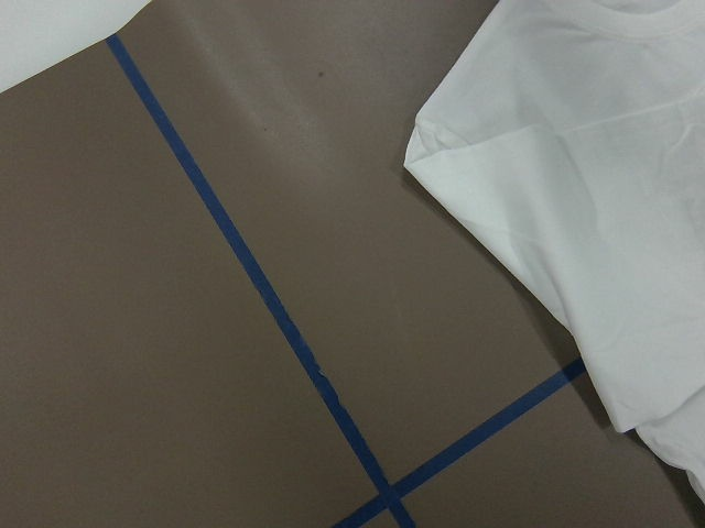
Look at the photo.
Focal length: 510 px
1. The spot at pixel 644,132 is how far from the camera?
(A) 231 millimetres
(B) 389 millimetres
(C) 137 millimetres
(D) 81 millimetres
(B)
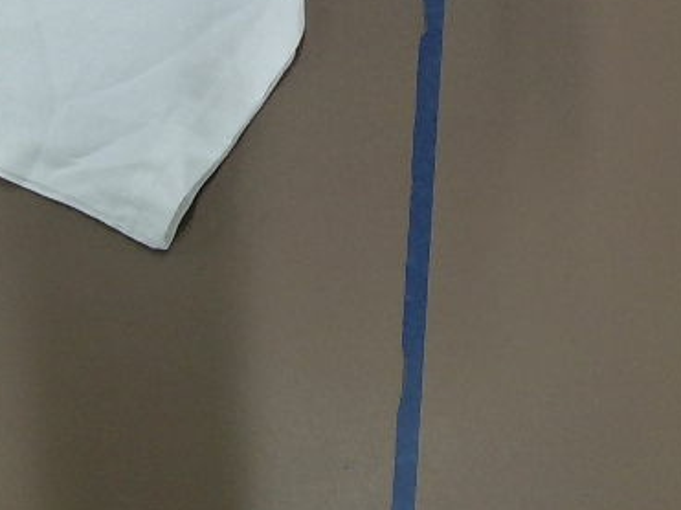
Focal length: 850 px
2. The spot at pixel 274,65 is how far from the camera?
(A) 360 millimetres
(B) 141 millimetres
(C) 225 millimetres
(A)
